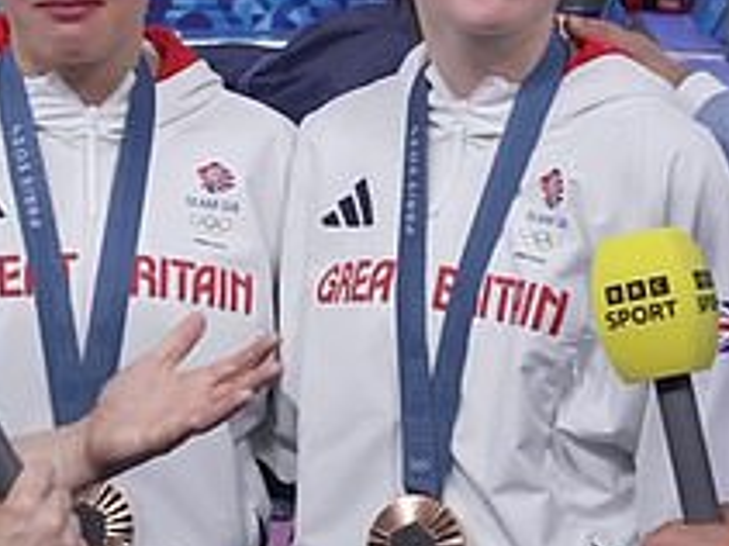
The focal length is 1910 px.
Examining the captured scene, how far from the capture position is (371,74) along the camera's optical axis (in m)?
3.54

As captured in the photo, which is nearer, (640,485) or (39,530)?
(39,530)

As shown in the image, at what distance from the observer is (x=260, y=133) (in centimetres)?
222

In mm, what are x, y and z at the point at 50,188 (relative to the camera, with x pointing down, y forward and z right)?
(-97, 2168, -359)

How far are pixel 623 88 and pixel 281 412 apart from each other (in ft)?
1.77

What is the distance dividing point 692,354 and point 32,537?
497 mm

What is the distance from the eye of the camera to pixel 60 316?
2.08 m

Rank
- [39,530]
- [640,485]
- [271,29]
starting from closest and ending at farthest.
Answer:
1. [39,530]
2. [640,485]
3. [271,29]

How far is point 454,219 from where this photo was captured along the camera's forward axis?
2.12m

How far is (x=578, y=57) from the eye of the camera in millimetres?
2240

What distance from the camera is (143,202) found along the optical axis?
2142 mm

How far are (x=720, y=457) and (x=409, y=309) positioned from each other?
0.36 m

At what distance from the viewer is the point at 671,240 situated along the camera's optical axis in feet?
4.81

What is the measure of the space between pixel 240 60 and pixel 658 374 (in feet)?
11.2

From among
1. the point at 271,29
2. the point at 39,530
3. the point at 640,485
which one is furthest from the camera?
the point at 271,29

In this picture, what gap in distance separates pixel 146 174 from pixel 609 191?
52 cm

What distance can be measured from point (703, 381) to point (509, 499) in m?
0.24

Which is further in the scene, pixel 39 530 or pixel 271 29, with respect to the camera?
pixel 271 29

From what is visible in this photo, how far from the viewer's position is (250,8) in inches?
647

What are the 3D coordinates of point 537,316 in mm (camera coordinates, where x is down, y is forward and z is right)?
(46, 2061, 185)

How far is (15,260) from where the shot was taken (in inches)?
83.2

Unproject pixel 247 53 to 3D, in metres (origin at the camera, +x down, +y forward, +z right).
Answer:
(-0.57, 4.97, -0.31)
